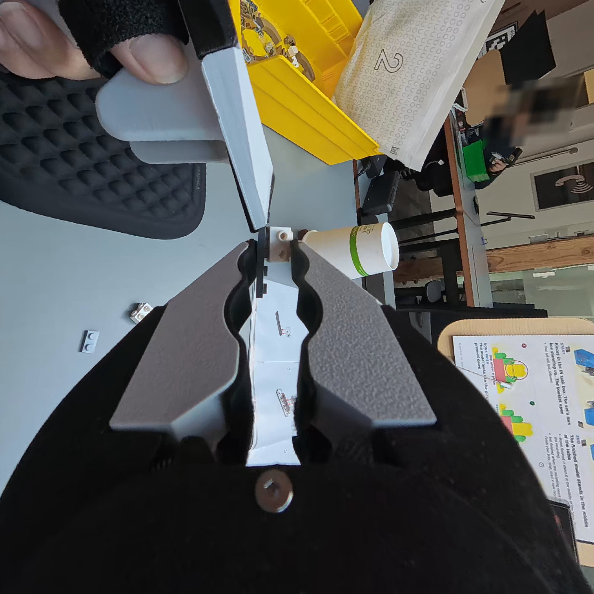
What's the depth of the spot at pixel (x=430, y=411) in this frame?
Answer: About 0.070 m.
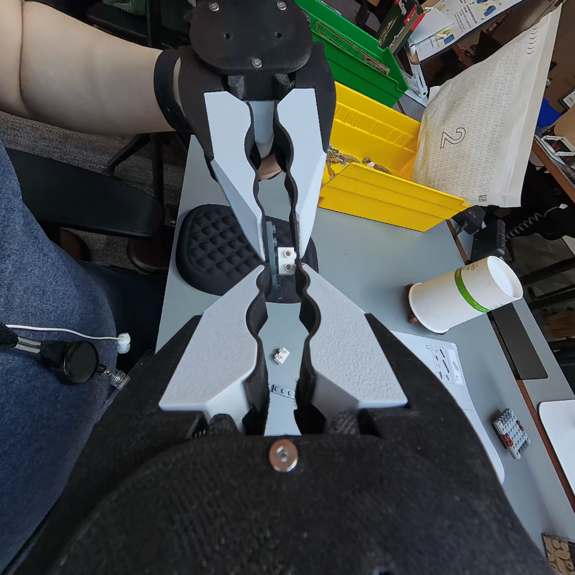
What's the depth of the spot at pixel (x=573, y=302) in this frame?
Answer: About 2.223 m.
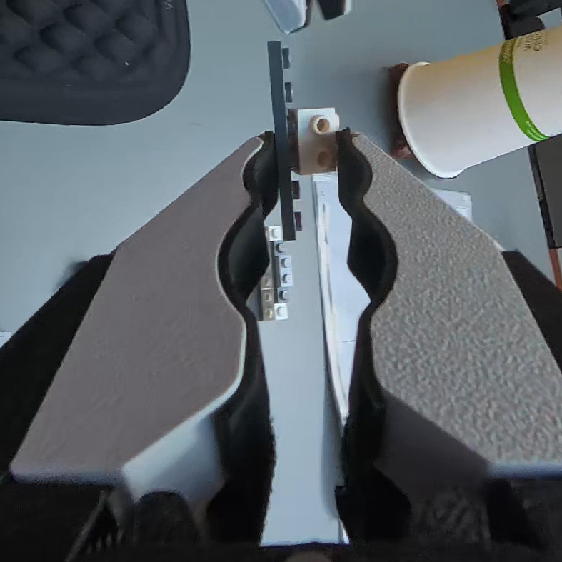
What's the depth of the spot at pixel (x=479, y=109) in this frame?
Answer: About 0.341 m.
